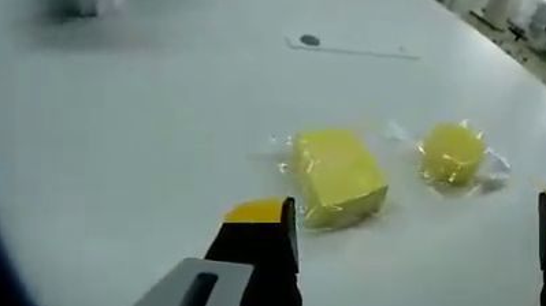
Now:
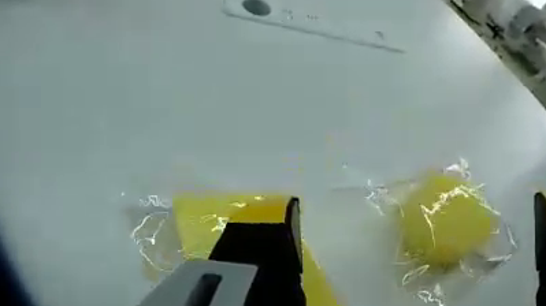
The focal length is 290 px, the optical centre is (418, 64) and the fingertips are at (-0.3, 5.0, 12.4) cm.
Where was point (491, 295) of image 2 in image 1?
[497, 205]
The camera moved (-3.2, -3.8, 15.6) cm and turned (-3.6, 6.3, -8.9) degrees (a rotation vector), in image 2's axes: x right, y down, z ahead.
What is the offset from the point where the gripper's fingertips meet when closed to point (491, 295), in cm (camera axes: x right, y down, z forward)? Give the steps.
Match in image 1: (497, 205)
Lens distortion: too large to triangulate
Depth ≈ 19.4 cm
Right of the camera ≈ 6.6 cm
Down from the camera ≈ 20.9 cm
Offset = (right, down, depth) − fingertips = (6.6, 20.9, 19.4) − (-0.3, 5.0, 12.4) = (6.9, 15.9, 7.0) cm
Between the fingers? no
